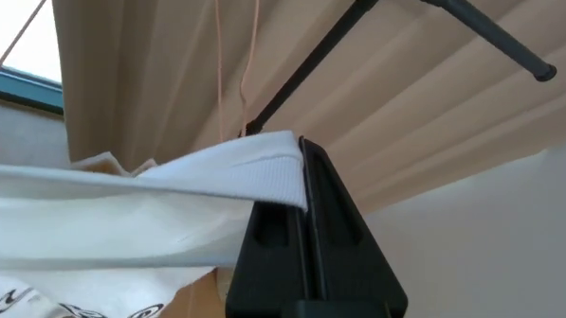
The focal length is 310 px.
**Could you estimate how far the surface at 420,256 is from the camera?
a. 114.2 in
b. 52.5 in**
b

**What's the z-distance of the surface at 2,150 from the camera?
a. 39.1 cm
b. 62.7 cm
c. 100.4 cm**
c

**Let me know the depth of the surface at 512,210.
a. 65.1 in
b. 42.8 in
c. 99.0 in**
b

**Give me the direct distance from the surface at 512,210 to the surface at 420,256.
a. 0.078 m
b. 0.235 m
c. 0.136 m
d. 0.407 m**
d

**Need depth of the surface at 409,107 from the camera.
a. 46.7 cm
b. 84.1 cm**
b

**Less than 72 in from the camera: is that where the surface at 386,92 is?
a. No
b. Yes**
b

